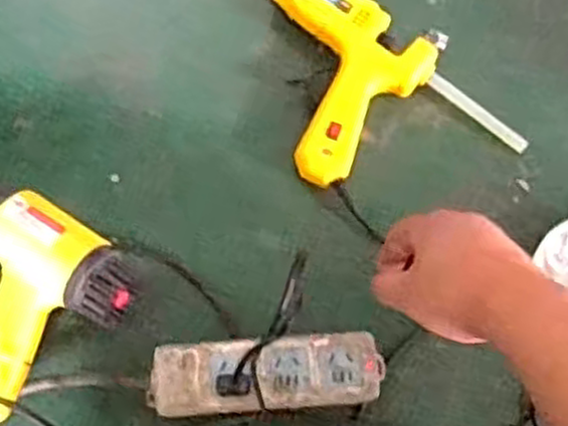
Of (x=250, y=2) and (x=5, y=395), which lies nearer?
(x=5, y=395)

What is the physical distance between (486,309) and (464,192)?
0.247 m

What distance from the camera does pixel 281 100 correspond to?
71.1cm

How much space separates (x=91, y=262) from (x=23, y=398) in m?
0.123

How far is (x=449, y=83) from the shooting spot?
2.342 ft

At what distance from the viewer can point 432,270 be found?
0.501 metres

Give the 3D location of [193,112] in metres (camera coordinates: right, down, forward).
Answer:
(-0.082, -0.091, 0.707)

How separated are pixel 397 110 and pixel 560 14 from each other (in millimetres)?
193

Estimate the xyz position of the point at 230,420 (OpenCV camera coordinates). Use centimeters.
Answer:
(-4.2, 16.4, 61.2)

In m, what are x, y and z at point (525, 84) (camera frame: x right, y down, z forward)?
(0.224, -0.119, 0.736)

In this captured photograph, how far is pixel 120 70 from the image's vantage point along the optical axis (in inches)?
27.94

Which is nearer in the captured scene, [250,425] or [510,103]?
[250,425]

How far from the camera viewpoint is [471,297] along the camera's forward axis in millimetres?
469

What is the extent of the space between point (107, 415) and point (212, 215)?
191 millimetres

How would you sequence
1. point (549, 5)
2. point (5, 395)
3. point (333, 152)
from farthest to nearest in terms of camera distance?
point (549, 5) → point (333, 152) → point (5, 395)

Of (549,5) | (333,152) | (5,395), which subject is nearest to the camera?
(5,395)

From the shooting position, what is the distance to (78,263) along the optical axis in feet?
1.953

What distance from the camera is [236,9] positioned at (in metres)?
0.732

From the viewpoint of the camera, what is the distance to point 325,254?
2.216 ft

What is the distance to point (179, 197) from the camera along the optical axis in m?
0.687

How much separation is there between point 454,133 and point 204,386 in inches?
12.36

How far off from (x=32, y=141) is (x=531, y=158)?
0.447 metres

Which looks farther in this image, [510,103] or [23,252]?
[510,103]
